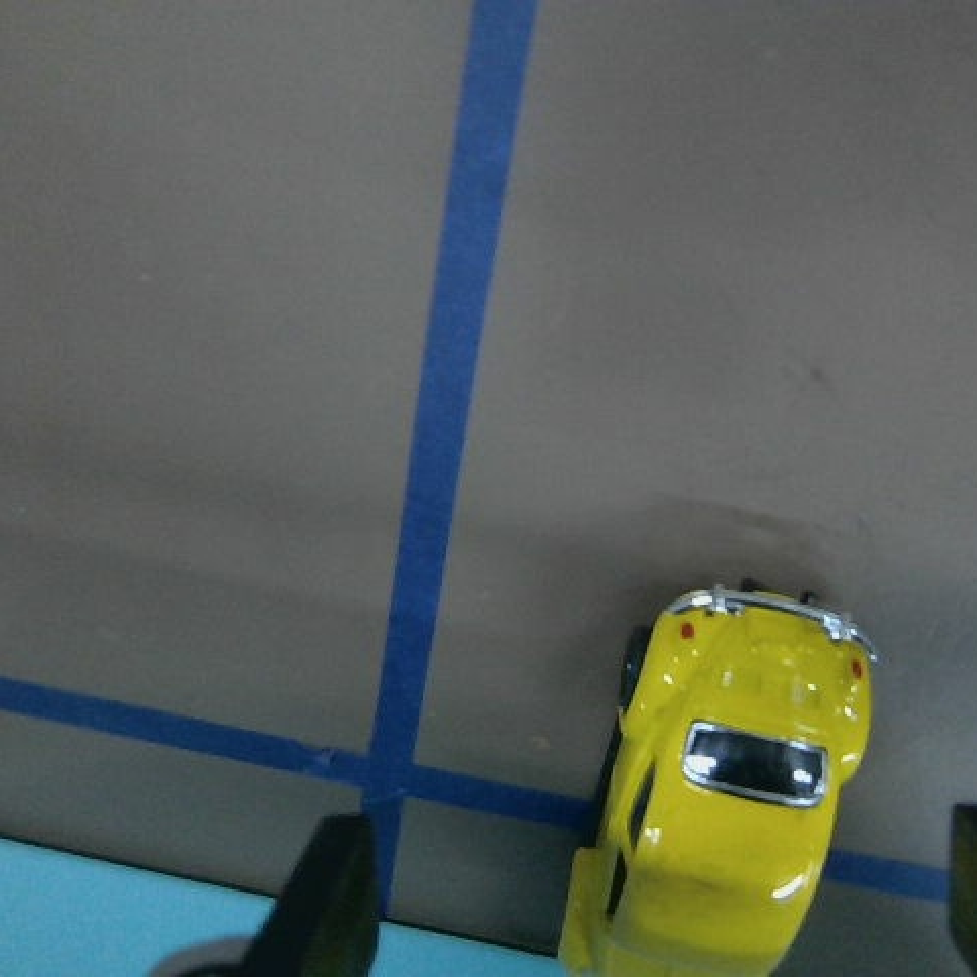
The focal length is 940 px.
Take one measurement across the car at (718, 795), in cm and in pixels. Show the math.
Real span ≈ 4.6 cm
Opposite edges: (607, 767), (832, 824)
Span in pixels = sqrt((832 - 607)^2 + (824 - 767)^2) = 232 px
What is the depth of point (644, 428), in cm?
18.0
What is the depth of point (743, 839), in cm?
16.3
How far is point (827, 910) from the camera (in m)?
0.225
